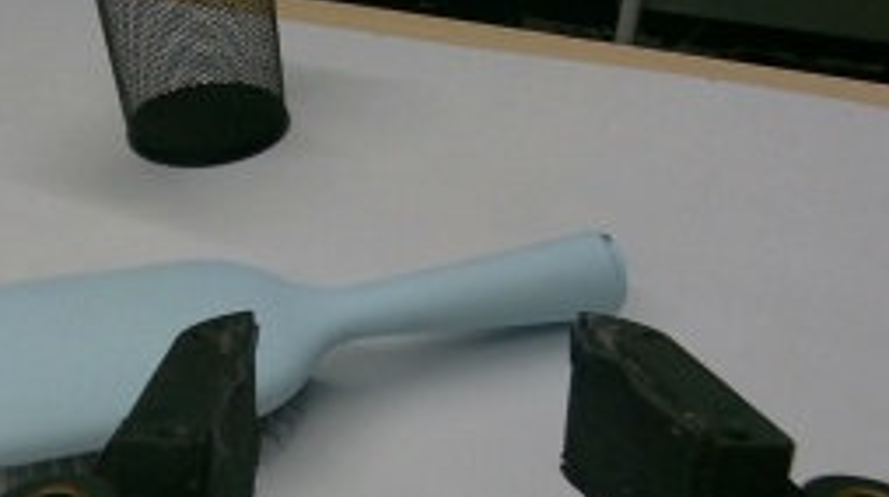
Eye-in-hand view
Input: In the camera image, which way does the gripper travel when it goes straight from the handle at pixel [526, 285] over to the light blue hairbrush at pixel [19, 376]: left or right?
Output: Left
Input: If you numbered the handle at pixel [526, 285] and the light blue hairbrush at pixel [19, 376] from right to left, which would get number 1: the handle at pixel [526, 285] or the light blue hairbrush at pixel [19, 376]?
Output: The handle
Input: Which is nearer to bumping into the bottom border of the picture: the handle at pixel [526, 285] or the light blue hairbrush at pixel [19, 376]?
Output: The light blue hairbrush
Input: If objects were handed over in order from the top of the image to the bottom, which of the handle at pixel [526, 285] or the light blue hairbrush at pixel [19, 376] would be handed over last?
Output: The light blue hairbrush
